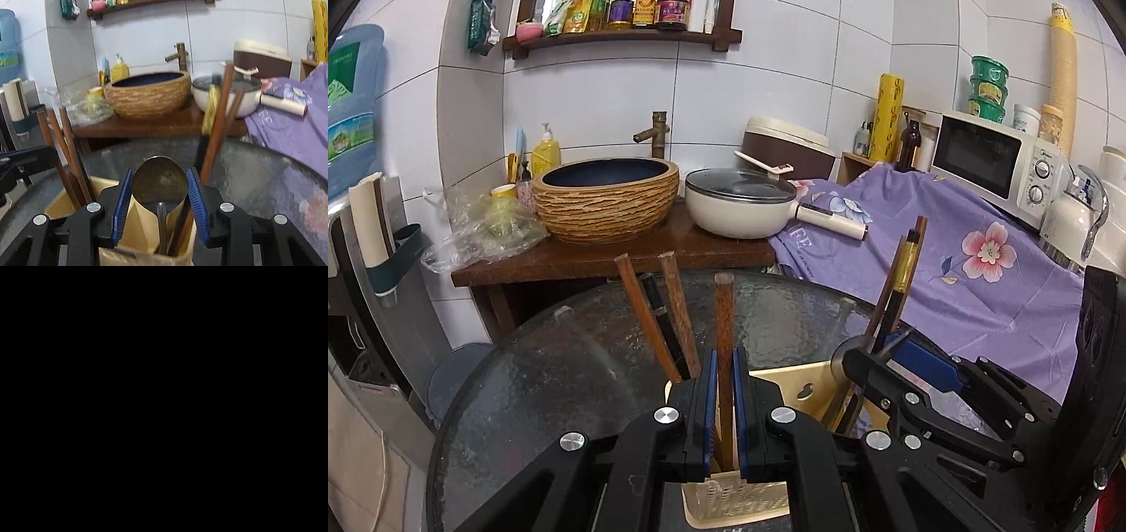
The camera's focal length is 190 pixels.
**How far into the scene is the metal spoon at pixel <160, 183>, counting from the camera?
(A) 8.0 cm (B) 18.4 cm (C) 12.1 cm (D) 5.2 cm**
C

**please estimate depth for pixel <93, 173>
(A) 11.2 cm (B) 94.3 cm (C) 46.3 cm (D) 22.8 cm**
C

**In this picture, how far from the camera is the cream utensil caddy at pixel <147, 263>?
(A) 2.5 cm (B) 5.5 cm (C) 12.0 cm**
C

**How far does pixel <224, 3> lie from the point of view of this shot?
(A) 45.7 cm (B) 79.3 cm**
B

**I need to know if pixel <251, 198> is closer than 10 cm to the camera.
(A) Yes (B) No**
B

**What distance is pixel <292, 50> from the camera at?
(A) 238.6 cm (B) 405.7 cm (C) 82.5 cm (D) 140.3 cm**
C

**Is it pixel <53, 154> or pixel <302, 87> that's closer to the camera?
(A) pixel <53, 154> (B) pixel <302, 87>**
A

**What distance is pixel <53, 180> from the camera at?
(A) 43.7 cm (B) 92.4 cm**
A

